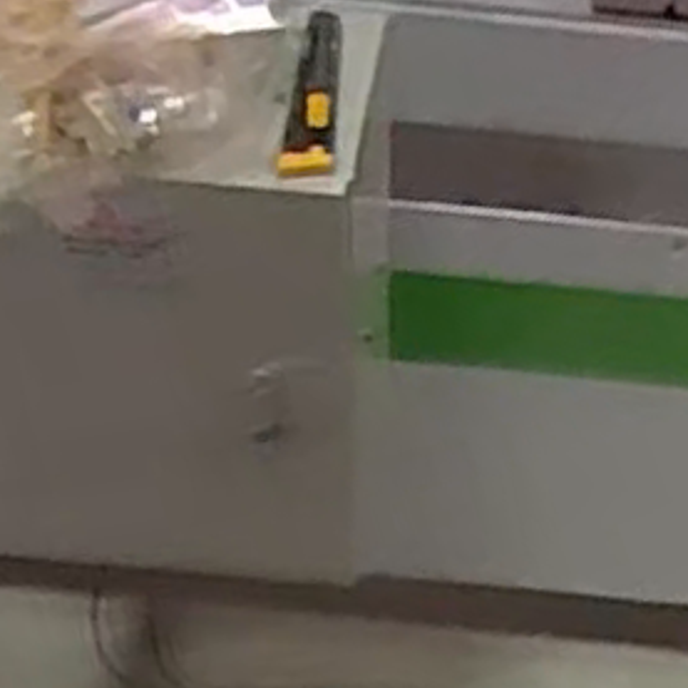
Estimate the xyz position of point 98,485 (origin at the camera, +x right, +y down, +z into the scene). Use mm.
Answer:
(-181, 106, 1200)

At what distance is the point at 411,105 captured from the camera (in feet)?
3.72

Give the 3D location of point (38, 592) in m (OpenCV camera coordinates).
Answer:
(-0.310, 0.255, 1.649)

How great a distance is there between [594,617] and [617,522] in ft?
0.47

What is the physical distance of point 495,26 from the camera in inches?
42.80

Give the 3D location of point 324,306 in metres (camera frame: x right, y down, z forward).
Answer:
(-0.012, -0.023, 1.038)

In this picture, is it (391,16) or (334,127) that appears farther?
(391,16)

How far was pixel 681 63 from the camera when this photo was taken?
108.9 centimetres

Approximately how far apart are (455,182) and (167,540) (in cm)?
34.8

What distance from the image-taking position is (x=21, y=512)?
1.24 metres

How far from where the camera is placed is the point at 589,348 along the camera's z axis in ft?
4.24

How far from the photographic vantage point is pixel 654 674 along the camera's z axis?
5.023 feet

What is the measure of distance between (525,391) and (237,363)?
13.07 inches

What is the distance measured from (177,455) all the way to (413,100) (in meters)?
0.30

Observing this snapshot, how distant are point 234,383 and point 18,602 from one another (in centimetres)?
64.0

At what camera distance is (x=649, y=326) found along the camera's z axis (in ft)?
4.15

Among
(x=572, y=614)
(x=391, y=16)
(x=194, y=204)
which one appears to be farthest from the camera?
(x=572, y=614)

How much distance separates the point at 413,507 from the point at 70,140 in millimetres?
588

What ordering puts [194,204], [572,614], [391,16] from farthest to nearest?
[572,614]
[391,16]
[194,204]

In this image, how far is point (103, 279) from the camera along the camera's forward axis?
103.1cm

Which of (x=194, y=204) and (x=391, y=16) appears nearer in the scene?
(x=194, y=204)

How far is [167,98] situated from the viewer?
954 mm
